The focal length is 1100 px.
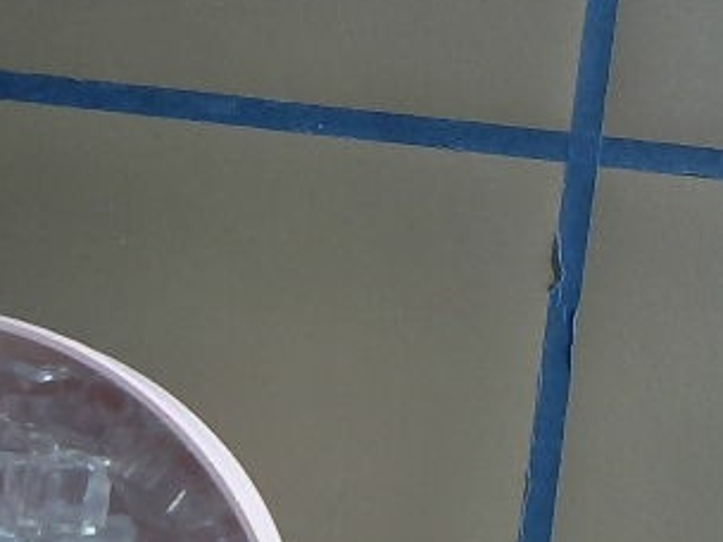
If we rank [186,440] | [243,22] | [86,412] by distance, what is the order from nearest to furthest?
[186,440], [86,412], [243,22]

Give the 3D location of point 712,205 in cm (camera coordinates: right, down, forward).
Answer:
(11.4, -2.1, 34.8)

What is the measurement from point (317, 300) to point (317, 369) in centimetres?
2.3

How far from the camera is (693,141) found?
13.75 inches

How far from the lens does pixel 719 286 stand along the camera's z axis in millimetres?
347

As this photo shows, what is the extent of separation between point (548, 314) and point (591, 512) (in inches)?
2.57

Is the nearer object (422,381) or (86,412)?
(86,412)

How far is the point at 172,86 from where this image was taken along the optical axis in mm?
379

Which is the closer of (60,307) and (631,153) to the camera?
(631,153)

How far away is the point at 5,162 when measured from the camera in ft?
1.276

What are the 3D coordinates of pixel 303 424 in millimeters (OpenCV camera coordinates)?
(-19, 51, 369)

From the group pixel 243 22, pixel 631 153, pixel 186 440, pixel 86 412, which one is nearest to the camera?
pixel 186 440

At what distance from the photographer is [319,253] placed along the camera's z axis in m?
0.370

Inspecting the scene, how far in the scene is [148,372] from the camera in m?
0.379

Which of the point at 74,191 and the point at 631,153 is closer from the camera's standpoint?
the point at 631,153

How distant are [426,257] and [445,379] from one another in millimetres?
40

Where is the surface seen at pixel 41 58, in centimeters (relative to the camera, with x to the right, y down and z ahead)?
(-10.9, -7.3, 38.8)

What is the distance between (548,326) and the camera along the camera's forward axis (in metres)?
0.356

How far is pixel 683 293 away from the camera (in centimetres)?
34.9

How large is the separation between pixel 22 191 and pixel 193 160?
6.0 centimetres

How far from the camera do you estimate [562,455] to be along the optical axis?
1.164 feet

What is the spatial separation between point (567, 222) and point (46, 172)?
17.7 centimetres

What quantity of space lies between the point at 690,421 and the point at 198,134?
0.189m
